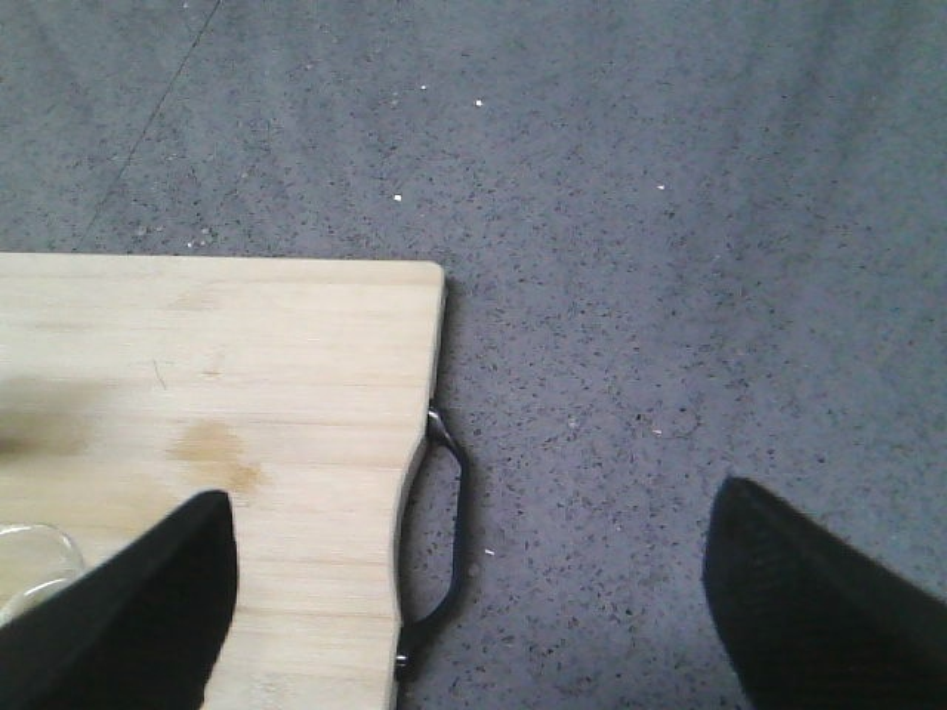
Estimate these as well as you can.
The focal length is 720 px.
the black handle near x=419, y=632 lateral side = left
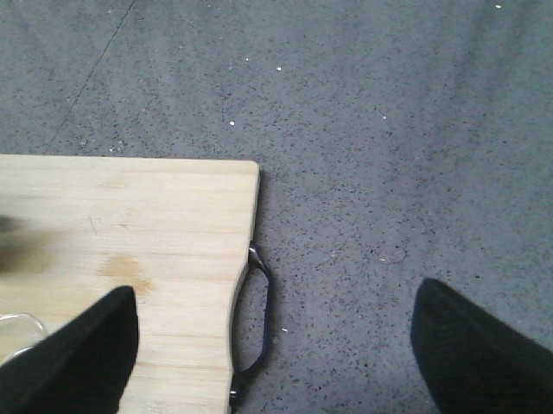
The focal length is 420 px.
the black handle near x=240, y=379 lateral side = left
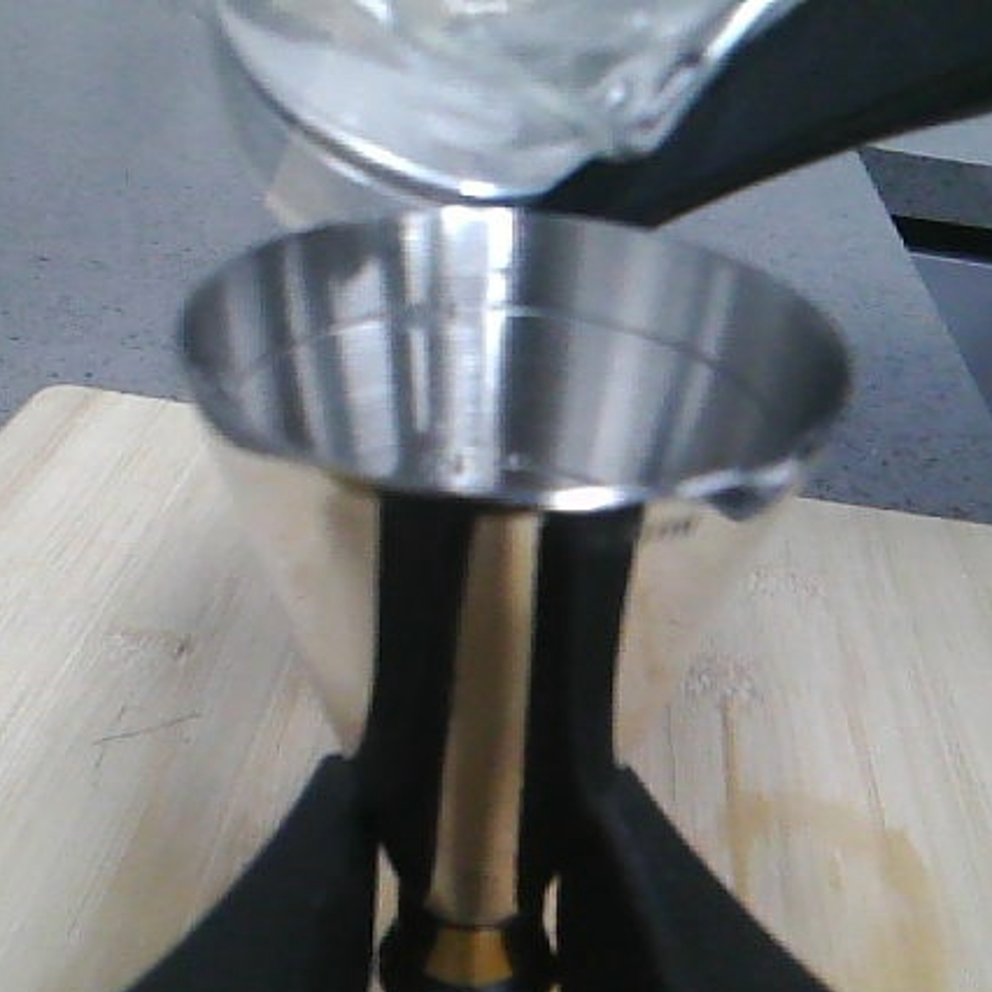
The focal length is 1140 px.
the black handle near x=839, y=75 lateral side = right
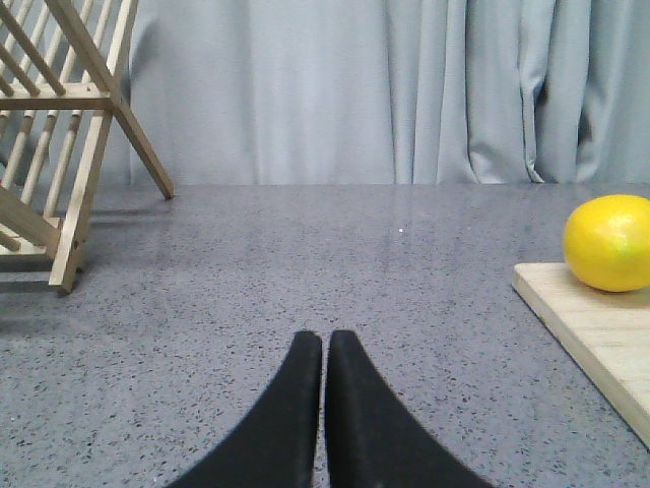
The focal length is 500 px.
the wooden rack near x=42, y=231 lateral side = left
